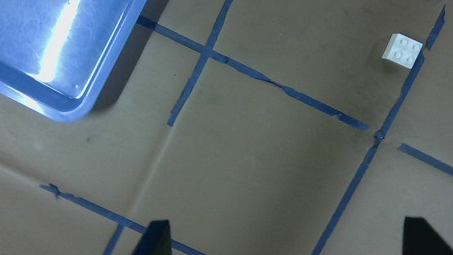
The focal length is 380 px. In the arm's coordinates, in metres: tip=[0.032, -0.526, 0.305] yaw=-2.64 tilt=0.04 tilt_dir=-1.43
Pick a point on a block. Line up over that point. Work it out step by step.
Block: at (404, 48)
Going straight down, the gripper lands at: (264, 122)
Gap right in the image ~ 0.163 m
Gap up in the image ~ 0.085 m
Image right, in the arm's axes = (cos(yaw), sin(yaw)) = (cos(-2.64), sin(-2.64)) = (-0.877, -0.481)
Image up, in the arm's axes = (-sin(yaw), cos(yaw)) = (0.481, -0.877)
Move = gap right * image right + gap up * image up = 0.163 * (-0.877, -0.481) + 0.085 * (0.481, -0.877) = (-0.102, -0.153) m
Goal = tip + move = (0.032, -0.526) + (-0.102, -0.153) = (-0.070, -0.679) m
Distance to move = sqrt((-0.102)**2 + (-0.153)**2) = 0.184 m
Already lined up (within 0.02 m)? 0.184 >= 0.02, so no
